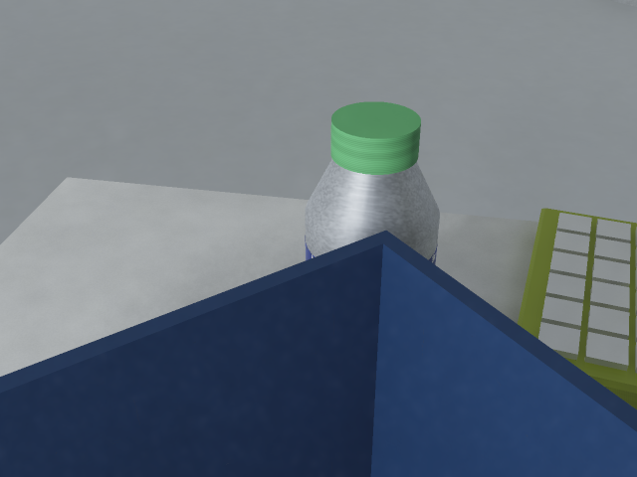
Guess how far pixel (340, 385) is from the lens.
=> roughly 19.9 cm
For this image, determine the depth of pixel (616, 84).
=> roughly 242.0 cm
Now determine: pixel (593, 360) or pixel (345, 228), which is farther from the camera?
=> pixel (593, 360)
What distance is pixel (200, 352) from the camera at?
=> roughly 16.5 cm
Not the pixel distance, the real one: how far is pixel (200, 352) from pixel (593, 360)?
=> roughly 19.3 cm
Compute the depth of pixel (537, 247) in camera coordinates.
=> roughly 37.1 cm
